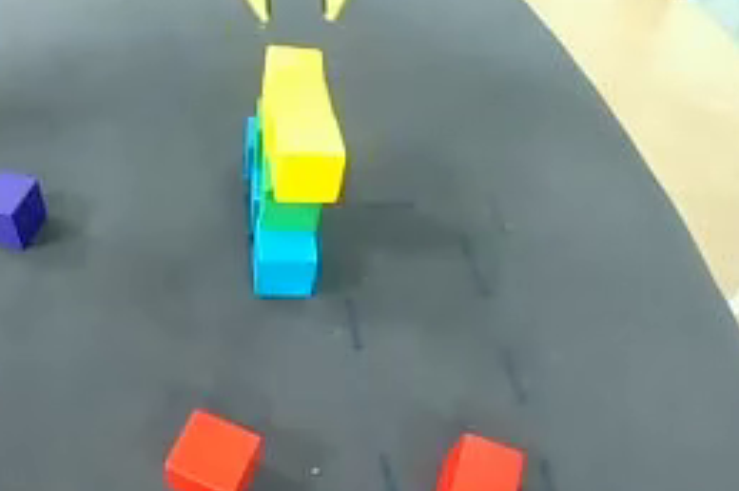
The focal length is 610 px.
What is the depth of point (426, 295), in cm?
33.3
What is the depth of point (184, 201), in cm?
35.6
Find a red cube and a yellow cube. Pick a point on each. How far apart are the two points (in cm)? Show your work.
Red cube: at (212, 461), depth ≈ 23.7 cm
Yellow cube: at (306, 152), depth ≈ 25.6 cm
Difference across the image ≈ 13.5 cm
Depth difference = 25.6 − 23.7 = 1.9 cm
Straight-line distance = √(difference across the image² + depth difference²) = √(13.5² + 1.9²) = 13.6 cm
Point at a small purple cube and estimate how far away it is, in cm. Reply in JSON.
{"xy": [9, 209], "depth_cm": 30.1}
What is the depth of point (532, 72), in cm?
49.5
